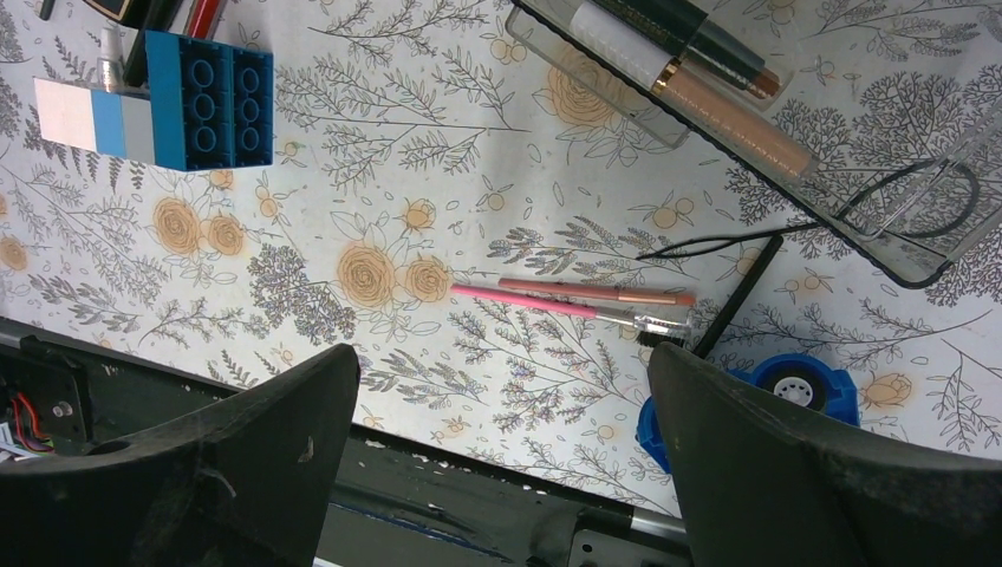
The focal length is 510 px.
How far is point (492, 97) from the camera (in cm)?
26.5
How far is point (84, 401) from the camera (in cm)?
42.0
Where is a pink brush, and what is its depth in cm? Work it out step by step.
Location: (656, 325)
Opposite edges: (455, 292), (690, 331)
Size in the image = sqrt((690 - 455)**2 + (331 - 292)**2) = 238 px
True size ~ 13.2 cm
Depth = focal length * true size / size in the image = 510 * 13.2 / 238 = 28.3 cm
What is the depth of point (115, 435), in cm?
42.4
